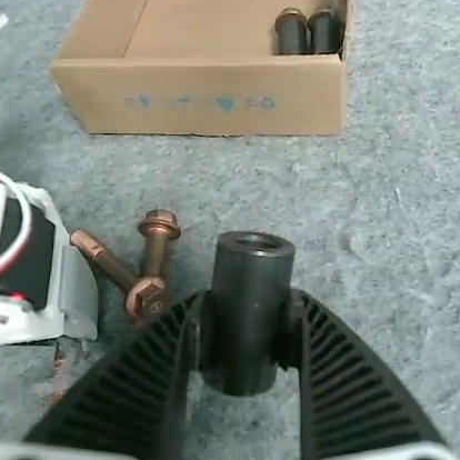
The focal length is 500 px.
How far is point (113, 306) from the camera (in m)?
0.232
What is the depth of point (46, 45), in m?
0.357
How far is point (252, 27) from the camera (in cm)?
33.2
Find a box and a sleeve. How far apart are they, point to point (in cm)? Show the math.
Box: pixel (203, 98), depth ~ 25.8 cm
Sleeve: pixel (252, 265), depth ~ 10.6 cm
Gap in the image plane ~ 7.6 cm
Depth gap = 25.8 - 10.6 = 15.2 cm
Straight-line distance = sqrt(gap in the image plane**2 + depth gap**2) = sqrt(7.6**2 + 15.2**2) = 17.0 cm
